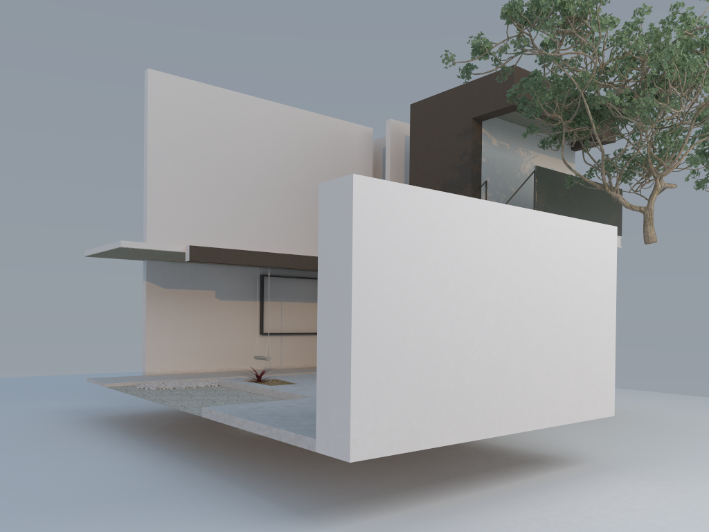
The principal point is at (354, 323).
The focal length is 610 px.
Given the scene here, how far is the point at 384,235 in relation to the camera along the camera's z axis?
205 inches

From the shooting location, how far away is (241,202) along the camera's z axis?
42.0ft

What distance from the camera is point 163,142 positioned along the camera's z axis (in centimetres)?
1175

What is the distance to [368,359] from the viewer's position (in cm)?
511

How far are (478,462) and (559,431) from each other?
282 centimetres

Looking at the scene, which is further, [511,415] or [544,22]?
[544,22]

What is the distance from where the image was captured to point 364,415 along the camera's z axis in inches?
200

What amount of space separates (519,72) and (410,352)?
318 inches

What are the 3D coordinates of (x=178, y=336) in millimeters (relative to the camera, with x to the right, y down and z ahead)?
(-3455, 245, 11987)

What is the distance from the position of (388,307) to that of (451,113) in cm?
842

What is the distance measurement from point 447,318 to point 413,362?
0.58m

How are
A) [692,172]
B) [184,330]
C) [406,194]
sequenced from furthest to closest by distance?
[692,172]
[184,330]
[406,194]

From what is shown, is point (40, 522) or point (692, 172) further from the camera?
point (692, 172)

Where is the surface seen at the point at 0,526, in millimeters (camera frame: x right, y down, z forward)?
(-3038, 1740, 5244)

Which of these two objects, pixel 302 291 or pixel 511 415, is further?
pixel 302 291

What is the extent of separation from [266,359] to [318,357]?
6.07 m

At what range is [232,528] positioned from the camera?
5.26 m

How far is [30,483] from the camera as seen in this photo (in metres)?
6.58

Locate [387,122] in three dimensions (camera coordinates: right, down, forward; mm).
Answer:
(773, -4738, 14376)

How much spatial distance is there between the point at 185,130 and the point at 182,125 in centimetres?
11

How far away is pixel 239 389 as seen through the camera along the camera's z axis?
987 centimetres

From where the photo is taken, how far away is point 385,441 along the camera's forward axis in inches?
206

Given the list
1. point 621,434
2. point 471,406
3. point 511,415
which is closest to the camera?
point 471,406
